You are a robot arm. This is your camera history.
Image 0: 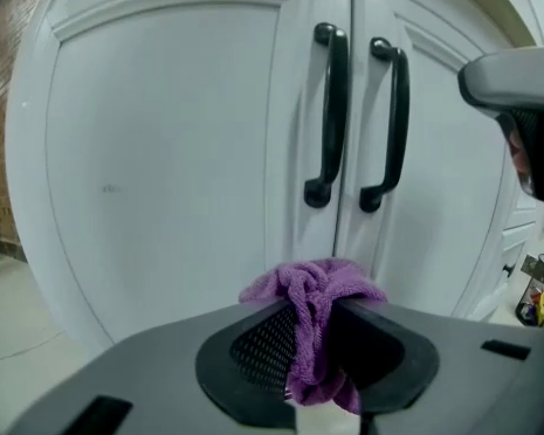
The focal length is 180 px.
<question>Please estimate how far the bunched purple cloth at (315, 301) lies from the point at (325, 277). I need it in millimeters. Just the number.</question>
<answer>15</answer>
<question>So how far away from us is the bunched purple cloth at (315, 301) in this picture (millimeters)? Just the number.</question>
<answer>88</answer>
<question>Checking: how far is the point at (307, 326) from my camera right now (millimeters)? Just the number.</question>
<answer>88</answer>
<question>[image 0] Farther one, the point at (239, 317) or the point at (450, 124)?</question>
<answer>point at (450, 124)</answer>
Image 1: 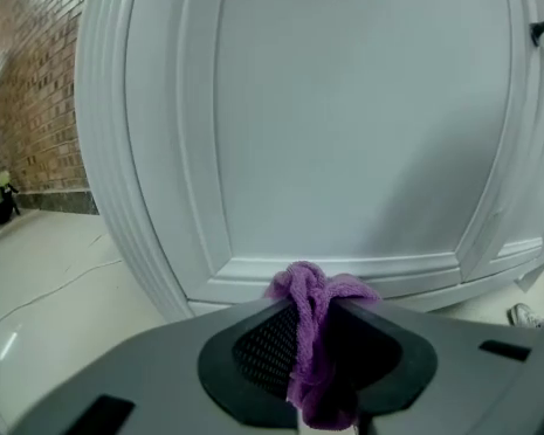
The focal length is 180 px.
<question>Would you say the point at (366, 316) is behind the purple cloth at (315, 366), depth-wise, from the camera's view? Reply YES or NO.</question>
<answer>NO</answer>
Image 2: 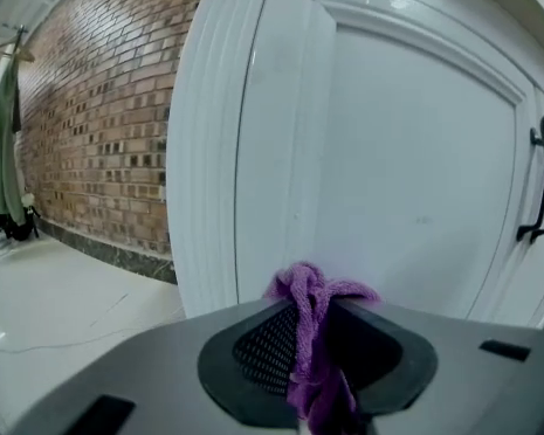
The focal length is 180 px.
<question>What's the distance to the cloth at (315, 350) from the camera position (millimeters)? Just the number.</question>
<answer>97</answer>
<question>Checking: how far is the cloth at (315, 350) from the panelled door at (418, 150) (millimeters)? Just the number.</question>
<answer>147</answer>
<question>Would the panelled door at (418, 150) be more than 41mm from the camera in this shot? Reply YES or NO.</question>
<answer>YES</answer>
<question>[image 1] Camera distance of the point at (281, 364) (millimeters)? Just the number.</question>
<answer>84</answer>
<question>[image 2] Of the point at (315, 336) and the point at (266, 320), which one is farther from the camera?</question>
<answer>point at (315, 336)</answer>
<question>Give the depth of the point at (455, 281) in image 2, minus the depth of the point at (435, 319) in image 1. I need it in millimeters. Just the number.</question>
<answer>55</answer>
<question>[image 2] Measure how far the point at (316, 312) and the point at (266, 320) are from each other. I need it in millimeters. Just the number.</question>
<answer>37</answer>
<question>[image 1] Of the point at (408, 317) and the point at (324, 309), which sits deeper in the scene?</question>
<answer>point at (324, 309)</answer>
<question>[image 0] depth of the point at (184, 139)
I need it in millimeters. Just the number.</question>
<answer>107</answer>
